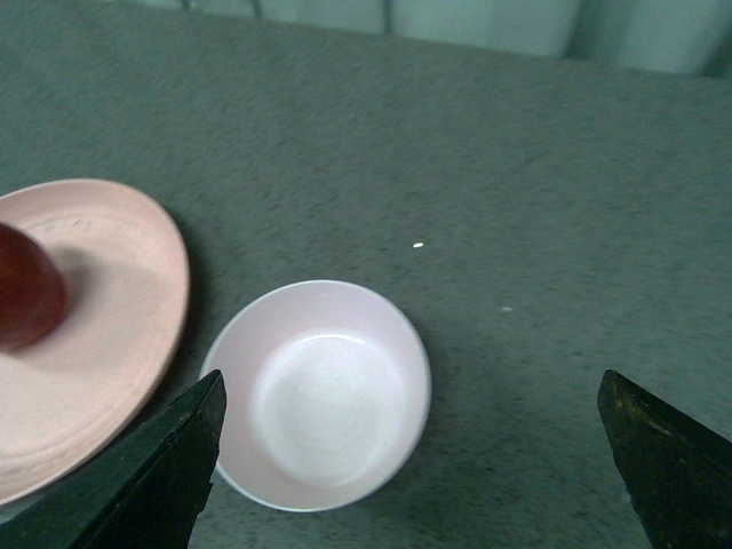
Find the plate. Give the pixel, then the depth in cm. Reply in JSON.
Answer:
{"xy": [102, 331], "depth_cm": 31.0}

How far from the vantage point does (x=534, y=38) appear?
1.338 ft

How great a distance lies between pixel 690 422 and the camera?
8.1 cm

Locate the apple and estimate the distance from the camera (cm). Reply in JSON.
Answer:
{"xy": [26, 286], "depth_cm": 27.6}

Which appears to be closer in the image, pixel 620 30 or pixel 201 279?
pixel 201 279

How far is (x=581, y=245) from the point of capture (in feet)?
1.016

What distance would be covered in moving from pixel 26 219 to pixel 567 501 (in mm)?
423

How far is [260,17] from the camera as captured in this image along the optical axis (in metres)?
0.490

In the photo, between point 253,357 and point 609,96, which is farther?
point 609,96

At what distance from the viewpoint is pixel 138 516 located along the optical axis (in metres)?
0.069

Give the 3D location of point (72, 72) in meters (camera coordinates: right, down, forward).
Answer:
(-0.311, -0.220, 0.477)

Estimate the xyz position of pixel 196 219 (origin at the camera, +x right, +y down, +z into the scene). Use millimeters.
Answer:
(-134, -48, 358)

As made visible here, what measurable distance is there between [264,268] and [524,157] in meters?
0.216

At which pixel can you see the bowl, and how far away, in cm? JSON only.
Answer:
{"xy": [323, 392], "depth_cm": 27.2}

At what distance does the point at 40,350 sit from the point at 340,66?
1.126 feet

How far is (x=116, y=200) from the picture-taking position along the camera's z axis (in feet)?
1.131

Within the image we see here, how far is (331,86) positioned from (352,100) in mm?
30

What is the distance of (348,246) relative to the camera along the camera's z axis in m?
0.329

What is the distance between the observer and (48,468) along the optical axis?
0.259 m

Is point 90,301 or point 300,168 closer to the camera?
point 90,301
